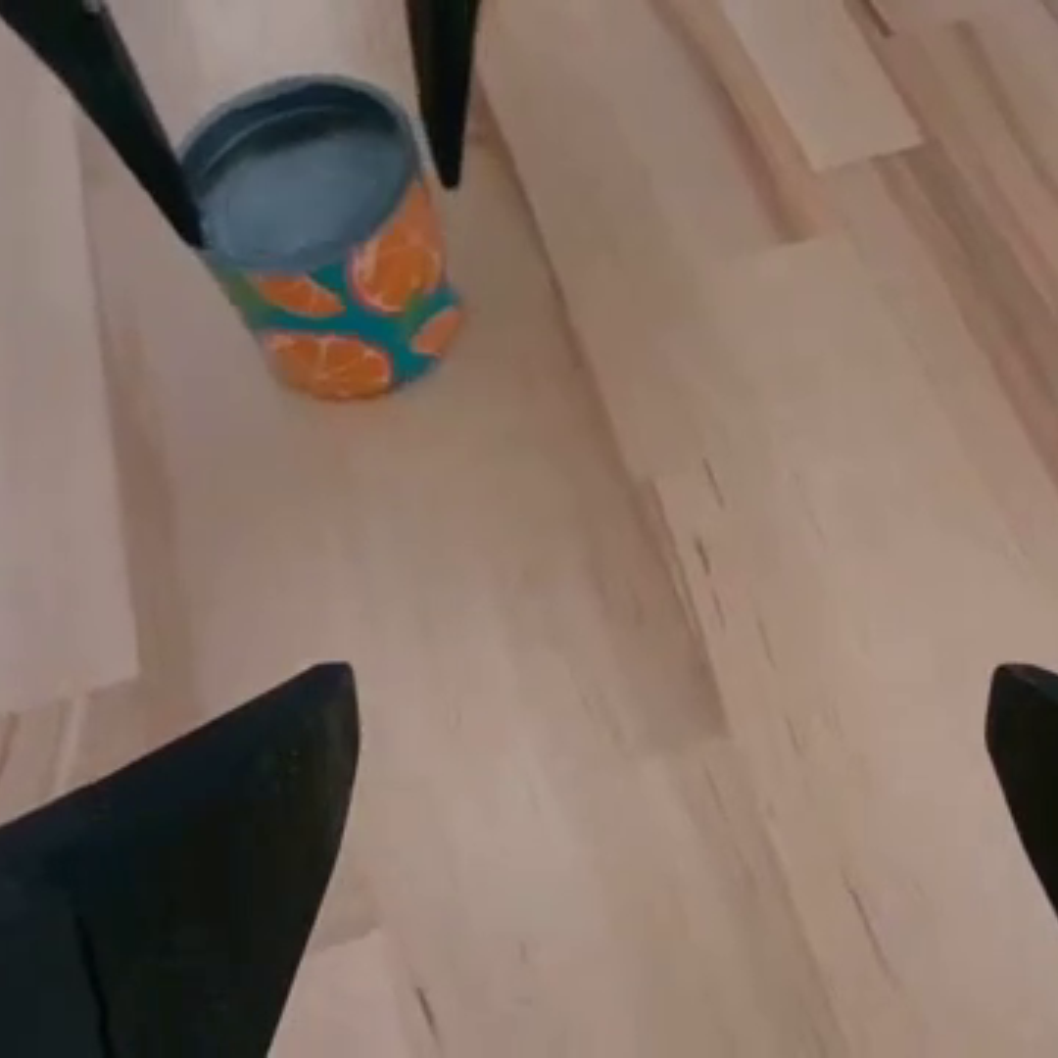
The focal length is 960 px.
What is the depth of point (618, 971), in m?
0.216
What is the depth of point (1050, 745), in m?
0.095
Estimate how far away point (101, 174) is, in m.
0.316
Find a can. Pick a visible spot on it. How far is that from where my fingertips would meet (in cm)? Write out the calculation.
Where the fingertips would meet: at (695, 699), depth ≈ 10.9 cm
Can: at (321, 233), depth ≈ 23.8 cm
Forward = object depth − fingertip depth = 23.8 − 10.9 = 12.9 cm
Right of the fingertips ≈ -8.1 cm
Down from the fingertips ≈ -9.4 cm
Distance = √(forward² + right² + down²) = √(12.9² + (-8.1)² + (-9.4)²) = 17.9 cm
